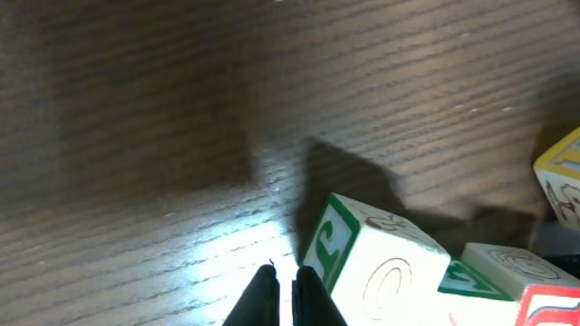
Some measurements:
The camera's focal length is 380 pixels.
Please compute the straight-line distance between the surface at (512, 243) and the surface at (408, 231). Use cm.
6.7 centimetres
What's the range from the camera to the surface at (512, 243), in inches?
6.0 inches
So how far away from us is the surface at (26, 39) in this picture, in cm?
10.2 centimetres
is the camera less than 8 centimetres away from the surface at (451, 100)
nope
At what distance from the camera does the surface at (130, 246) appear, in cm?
12.1 centimetres
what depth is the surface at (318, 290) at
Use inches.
3.1 inches
